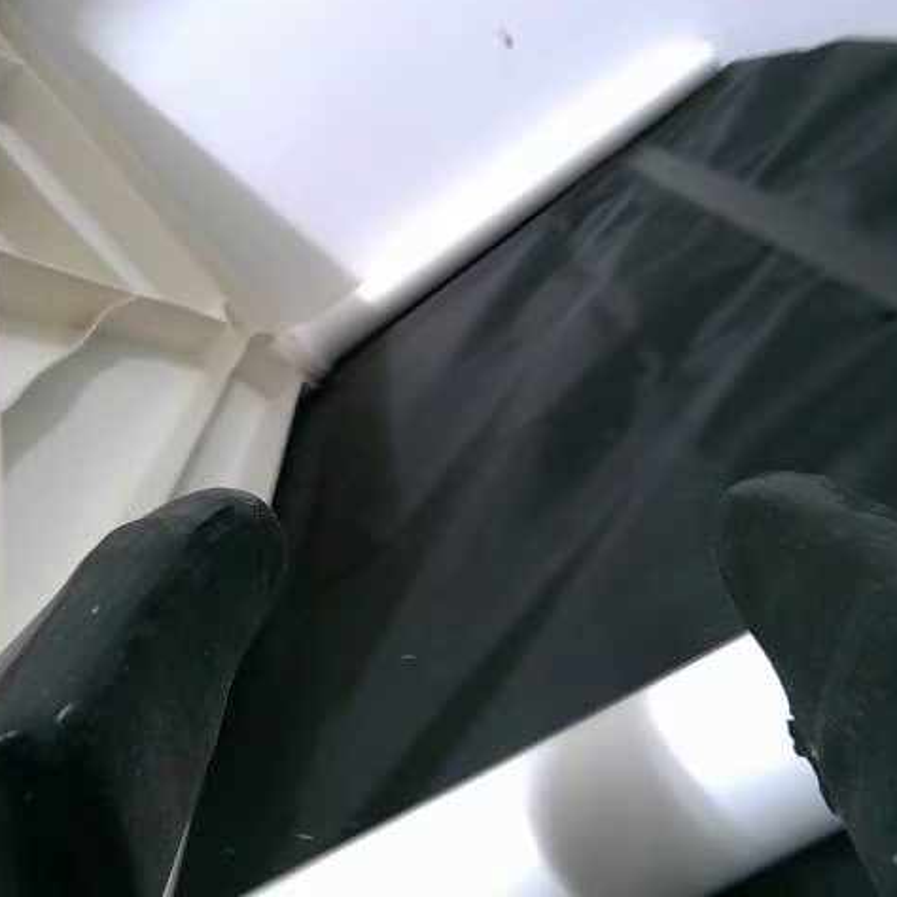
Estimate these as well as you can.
sensor-to-white tube at (x=585, y=131) distance: 57.7 centimetres
the white tube at (x=585, y=131) span: 38.3 centimetres
the white tube at (x=585, y=131) measured width: 5.1 centimetres
